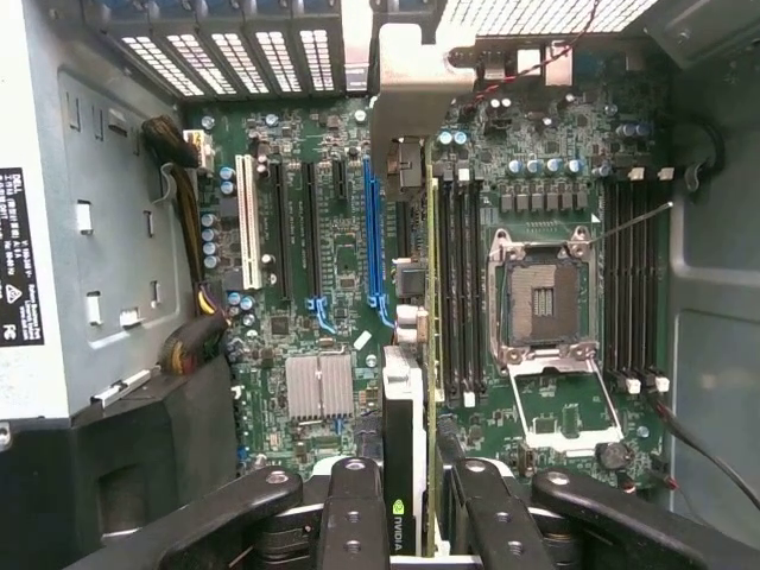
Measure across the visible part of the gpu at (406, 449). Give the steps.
True span ≈ 1.1 cm
Edge pixels: (384, 449), (426, 449)
Apparent span = 426 − 384 = 42 px
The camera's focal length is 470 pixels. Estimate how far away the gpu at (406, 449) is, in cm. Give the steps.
Depth = focal length × true span / apparent span = 470 × 1.1 / 42 = 12.3 cm
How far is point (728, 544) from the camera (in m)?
0.08
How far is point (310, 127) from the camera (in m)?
0.31
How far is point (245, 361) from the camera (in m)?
0.32
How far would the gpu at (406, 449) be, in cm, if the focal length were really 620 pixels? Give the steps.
Depth = focal length × true span / apparent span = 620 × 1.1 / 42 = 16.2 cm
